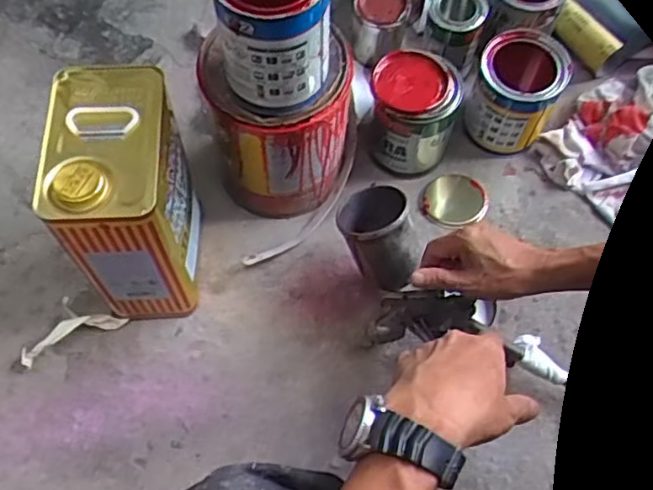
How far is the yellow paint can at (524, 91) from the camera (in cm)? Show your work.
Opposite edges: (545, 33), (480, 148)
Physical span ≈ 17.4 cm
Span in the image = √((545 - 480)² + (148 - 33)²) = 132 px
Focal length ≈ 650 px
Distance = focal length × physical span / span in the image = 650 × 17.4 / 132 = 85.7 cm
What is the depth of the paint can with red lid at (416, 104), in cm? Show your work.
Opposite edges: (414, 48), (414, 177)
Physical span ≈ 16.6 cm
Span in the image = 177 - 48 = 129 px
Distance = focal length × physical span / span in the image = 650 × 16.6 / 129 = 83.6 cm
